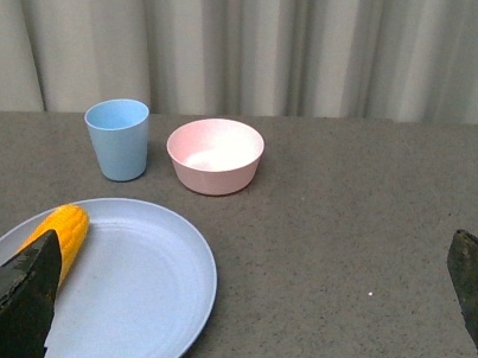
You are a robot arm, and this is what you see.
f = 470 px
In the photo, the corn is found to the left of the gripper.
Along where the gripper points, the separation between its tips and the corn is 11 inches.
